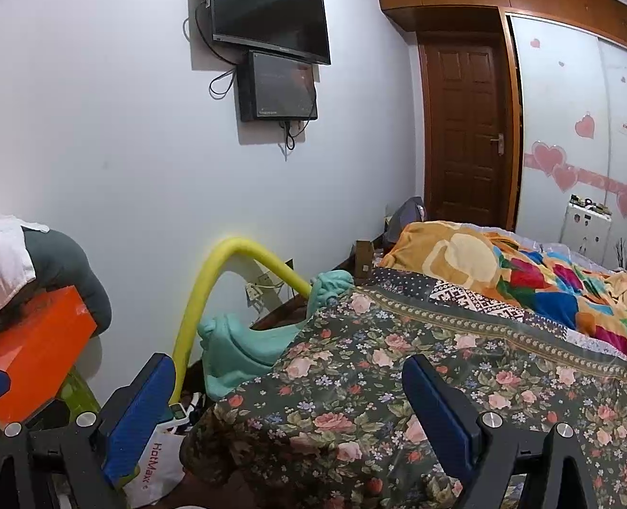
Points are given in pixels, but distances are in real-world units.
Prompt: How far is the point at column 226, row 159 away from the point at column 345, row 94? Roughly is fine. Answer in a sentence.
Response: The Euclidean distance from the point at column 226, row 159 to the point at column 345, row 94 measures 98 cm.

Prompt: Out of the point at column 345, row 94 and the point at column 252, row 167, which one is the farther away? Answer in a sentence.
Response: Of the two, the point at column 345, row 94 and the point at column 252, row 167, the farther is the point at column 345, row 94.

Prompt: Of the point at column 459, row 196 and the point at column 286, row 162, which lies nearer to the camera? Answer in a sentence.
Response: Of the two, the point at column 459, row 196 and the point at column 286, row 162, the one nearest the camera is the point at column 286, row 162.

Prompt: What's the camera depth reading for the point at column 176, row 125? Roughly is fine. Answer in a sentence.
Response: Seen from the camera, the point at column 176, row 125 lies at a depth of 83 cm.

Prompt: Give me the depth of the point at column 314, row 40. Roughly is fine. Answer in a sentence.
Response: The distance between the lens and the point at column 314, row 40 is 114 cm.

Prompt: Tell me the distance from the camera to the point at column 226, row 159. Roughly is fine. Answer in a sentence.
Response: The distance from the camera to the point at column 226, row 159 comes out to 104 cm.

